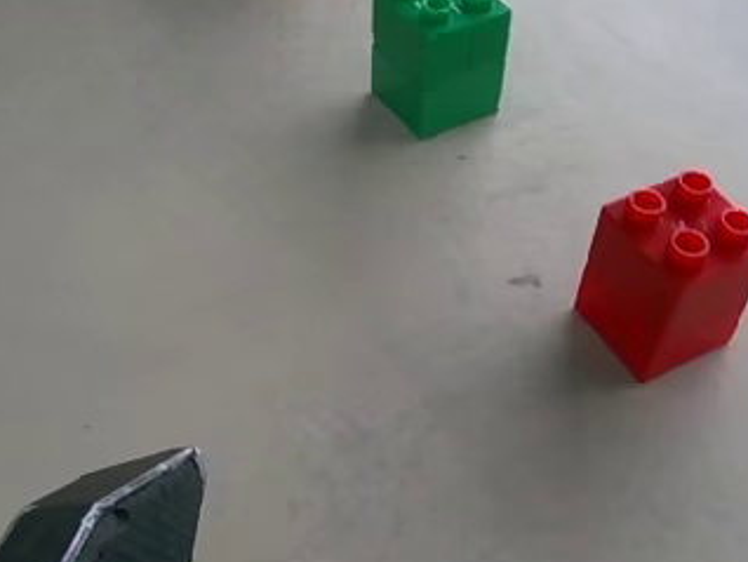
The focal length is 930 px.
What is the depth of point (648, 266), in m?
0.214
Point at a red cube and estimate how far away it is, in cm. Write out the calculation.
Position in the image: (676, 266)
Endpoints: (597, 333), (740, 210)
Size in pixels = sqrt((740 - 597)**2 + (333 - 210)**2) = 189 px
True size ~ 4.5 cm
Depth = focal length * true size / size in pixels = 930 * 4.5 / 189 = 22.1 cm
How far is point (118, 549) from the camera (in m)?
0.079
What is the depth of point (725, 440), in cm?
21.5
